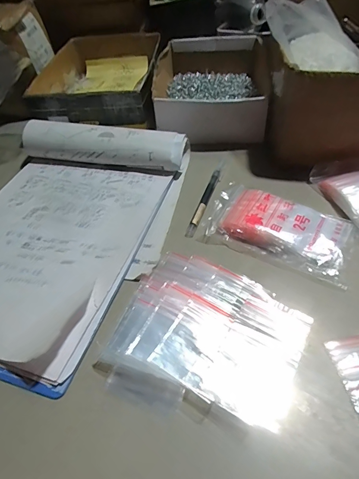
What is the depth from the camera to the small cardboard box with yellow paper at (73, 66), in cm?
58.1
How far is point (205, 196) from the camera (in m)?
0.418
